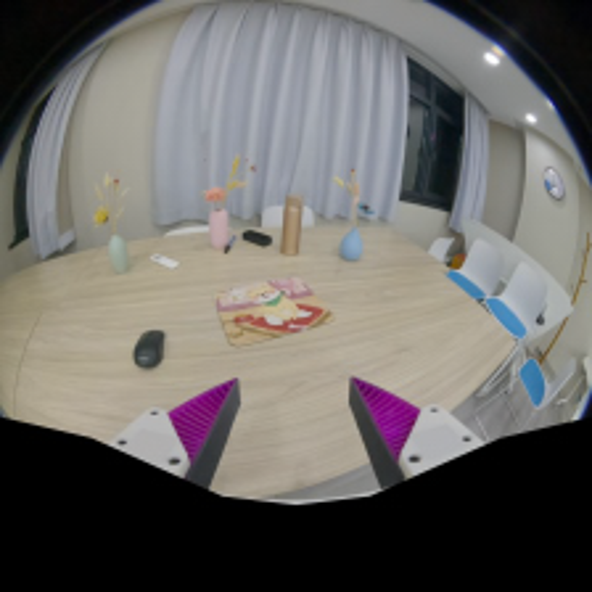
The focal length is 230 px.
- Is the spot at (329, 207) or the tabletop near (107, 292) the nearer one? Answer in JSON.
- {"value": "tabletop near (107, 292)"}
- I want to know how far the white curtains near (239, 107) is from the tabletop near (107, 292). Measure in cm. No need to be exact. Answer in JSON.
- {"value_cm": 117}
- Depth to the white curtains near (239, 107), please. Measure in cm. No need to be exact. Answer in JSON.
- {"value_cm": 95}
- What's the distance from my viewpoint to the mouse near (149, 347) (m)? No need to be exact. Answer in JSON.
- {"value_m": 0.37}
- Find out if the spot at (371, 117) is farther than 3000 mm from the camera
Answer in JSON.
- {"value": false}
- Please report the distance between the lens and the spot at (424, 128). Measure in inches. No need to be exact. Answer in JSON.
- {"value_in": 59}
